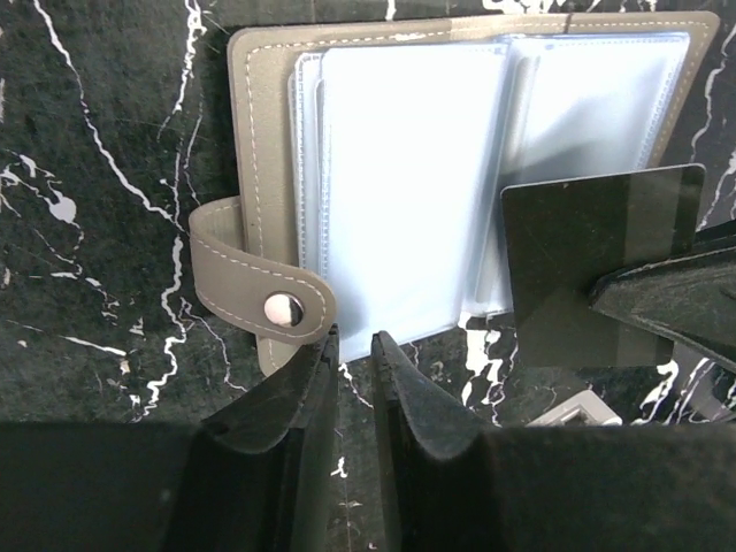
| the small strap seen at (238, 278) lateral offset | Left by 26 mm. |
